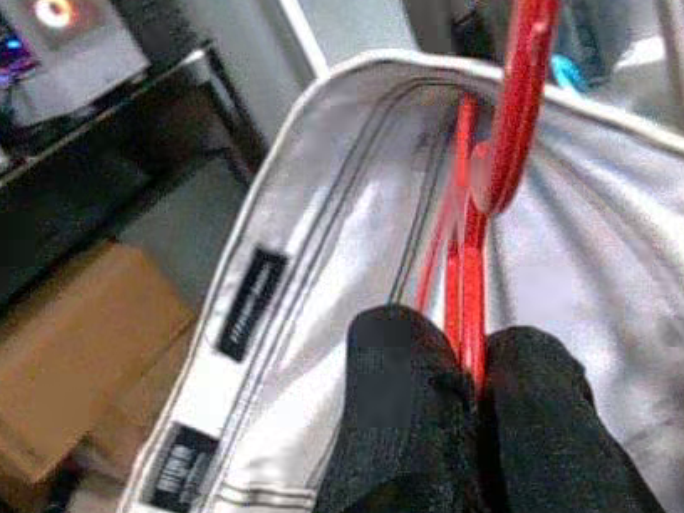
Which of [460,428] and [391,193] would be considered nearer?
[460,428]

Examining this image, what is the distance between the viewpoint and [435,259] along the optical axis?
149mm

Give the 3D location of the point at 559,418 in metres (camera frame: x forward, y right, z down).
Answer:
(0.069, 0.023, 0.017)

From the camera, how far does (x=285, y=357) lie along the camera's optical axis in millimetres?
165

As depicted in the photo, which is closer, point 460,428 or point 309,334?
point 460,428

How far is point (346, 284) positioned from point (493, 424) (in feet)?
0.30

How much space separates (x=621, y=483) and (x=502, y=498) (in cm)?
1.2

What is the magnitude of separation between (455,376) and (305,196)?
0.09 m

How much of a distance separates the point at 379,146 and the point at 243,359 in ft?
0.20

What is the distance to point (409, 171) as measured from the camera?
0.15m

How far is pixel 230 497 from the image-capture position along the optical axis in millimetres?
166

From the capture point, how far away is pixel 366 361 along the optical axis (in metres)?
0.08

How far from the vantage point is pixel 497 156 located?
0.236 ft

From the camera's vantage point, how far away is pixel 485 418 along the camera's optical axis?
0.07m

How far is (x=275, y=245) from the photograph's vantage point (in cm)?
15.8

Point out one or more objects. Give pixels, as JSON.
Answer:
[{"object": "red hanger", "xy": [503, 111]}]

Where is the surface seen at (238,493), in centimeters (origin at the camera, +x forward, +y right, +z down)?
(16.6, -2.5, 5.8)
